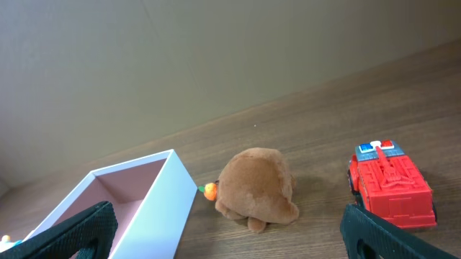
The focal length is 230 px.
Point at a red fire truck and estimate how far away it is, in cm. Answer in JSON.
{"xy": [390, 183], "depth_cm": 20.3}
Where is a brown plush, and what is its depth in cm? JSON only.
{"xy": [256, 191], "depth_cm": 26.7}
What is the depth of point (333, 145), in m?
0.374
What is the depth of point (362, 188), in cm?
23.1
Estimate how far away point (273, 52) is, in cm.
55.6
